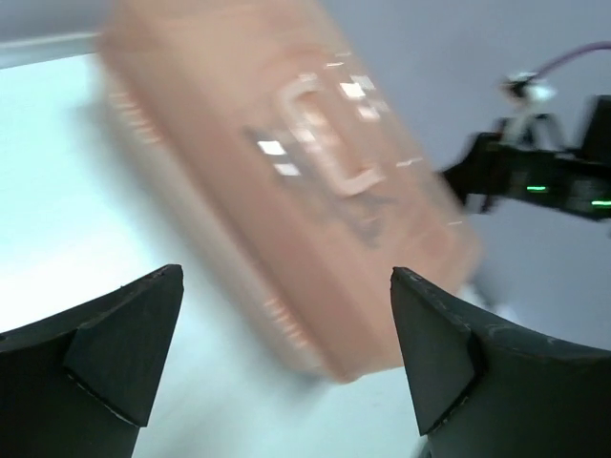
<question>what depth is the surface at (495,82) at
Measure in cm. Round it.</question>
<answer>approx. 59 centimetres</answer>
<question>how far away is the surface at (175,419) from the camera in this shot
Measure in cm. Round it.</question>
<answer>approx. 38 centimetres</answer>
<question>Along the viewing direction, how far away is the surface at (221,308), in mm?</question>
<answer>approx. 446 millimetres</answer>
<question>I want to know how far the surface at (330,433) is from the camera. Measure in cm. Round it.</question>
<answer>approx. 47 centimetres</answer>
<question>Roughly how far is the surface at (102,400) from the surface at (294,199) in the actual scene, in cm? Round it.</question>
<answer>approx. 23 centimetres</answer>
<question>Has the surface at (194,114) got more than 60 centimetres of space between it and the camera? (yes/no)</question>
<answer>no</answer>
